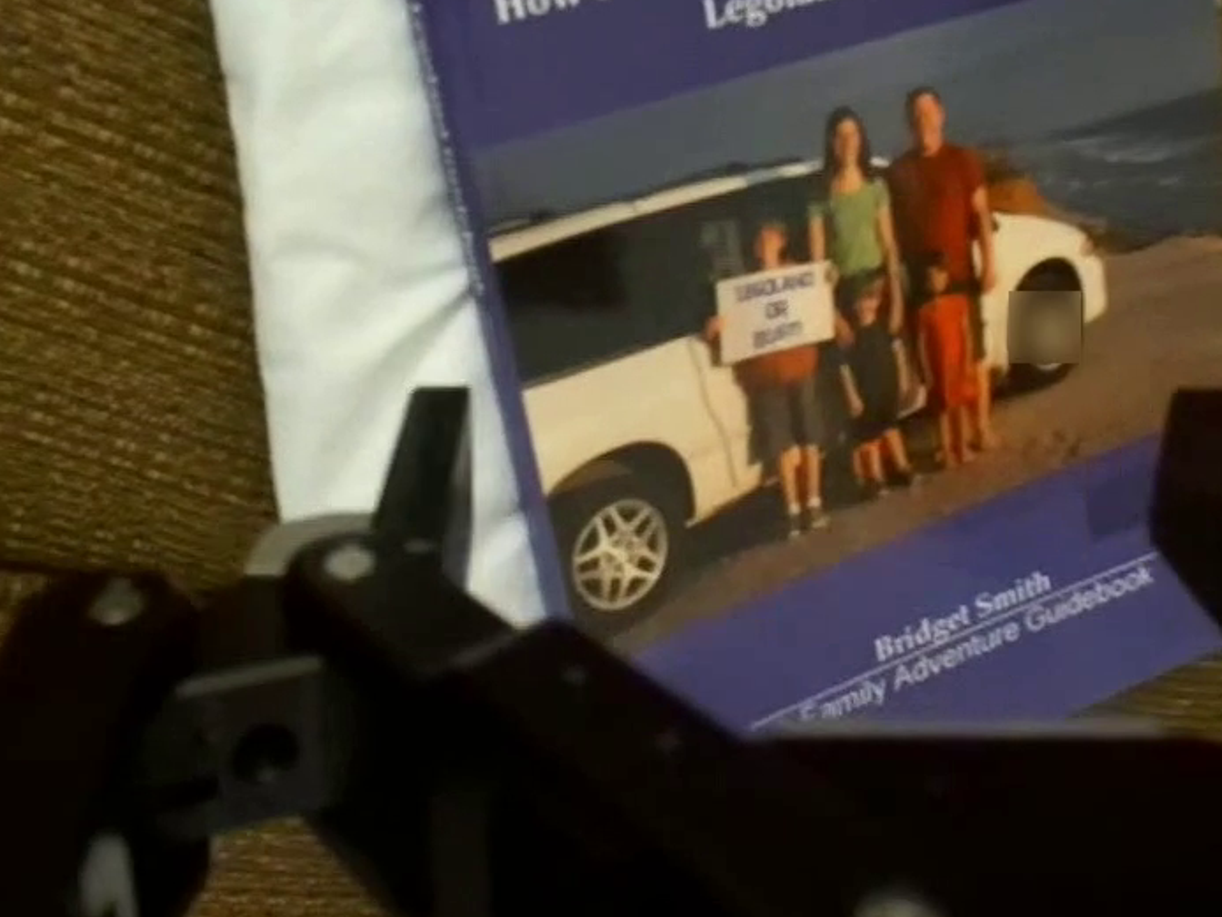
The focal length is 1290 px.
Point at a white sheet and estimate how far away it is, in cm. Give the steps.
Pixel: (365, 314)
Endpoints: (238, 165), (431, 122)
Apparent size = √((431 - 238)² + (165 - 122)²) = 198 px
Actual size ≈ 2.9 cm
Distance from the camera = focal length · actual size / apparent size = 1290 · 2.9 / 198 = 18.9 cm
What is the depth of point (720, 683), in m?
0.23
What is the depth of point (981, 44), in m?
0.23
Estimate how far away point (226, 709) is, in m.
0.11
